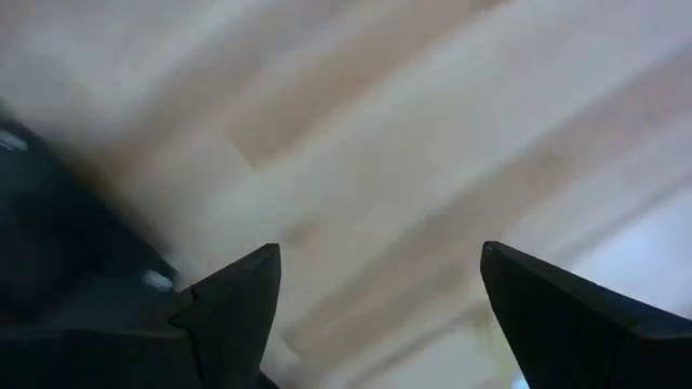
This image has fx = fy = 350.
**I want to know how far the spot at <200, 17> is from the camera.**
19.8 cm

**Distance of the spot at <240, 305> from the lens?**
7.5 cm

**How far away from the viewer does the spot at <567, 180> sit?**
24.9 cm

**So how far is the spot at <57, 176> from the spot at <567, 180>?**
32.9 cm

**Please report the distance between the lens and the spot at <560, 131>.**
23.8 cm

